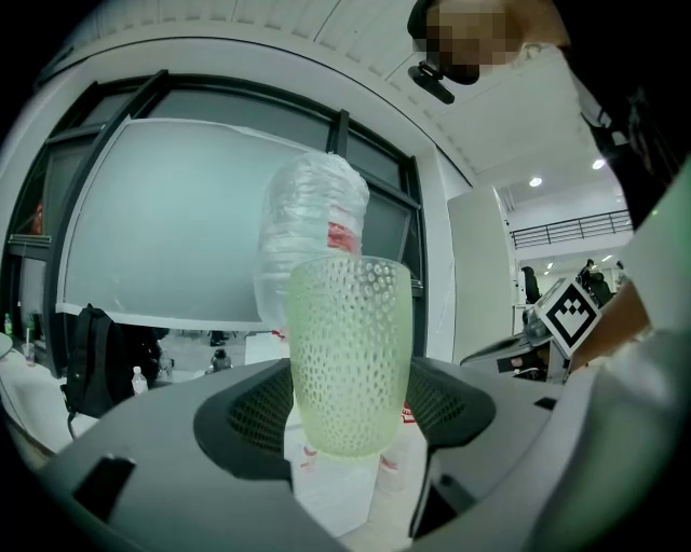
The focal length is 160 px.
What's the depth to the pale green dimpled cup located at <348, 357>? 0.07 metres.
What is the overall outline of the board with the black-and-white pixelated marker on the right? Square, tilted like a diamond
What distance is point <452, 194> from the camera at? It's about 1.37 metres away.
Find the difference in distance from the camera, point <455, 138> versus point <464, 228>. Close to 0.33 metres.
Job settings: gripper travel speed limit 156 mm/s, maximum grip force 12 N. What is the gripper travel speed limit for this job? 156 mm/s
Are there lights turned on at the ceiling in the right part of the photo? Yes, lights are on at the ceiling there.
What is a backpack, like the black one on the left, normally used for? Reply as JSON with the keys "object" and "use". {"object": "backpack", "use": "carrying belongings on the back"}
